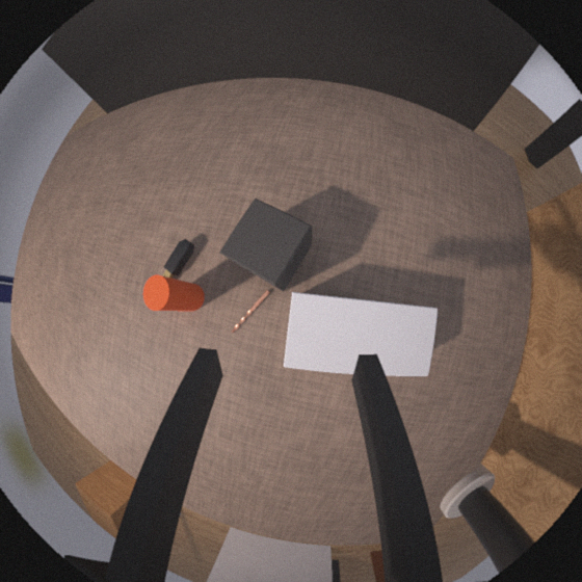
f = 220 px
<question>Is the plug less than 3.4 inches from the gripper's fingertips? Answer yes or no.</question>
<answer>No.</answer>
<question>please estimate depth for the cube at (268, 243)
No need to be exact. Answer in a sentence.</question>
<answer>The camera sees the cube at (268, 243) at a depth of 6 inches.</answer>
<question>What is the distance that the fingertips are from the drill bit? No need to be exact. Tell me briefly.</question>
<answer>Distance from the fingertips to the drill bit: 4 inches.</answer>
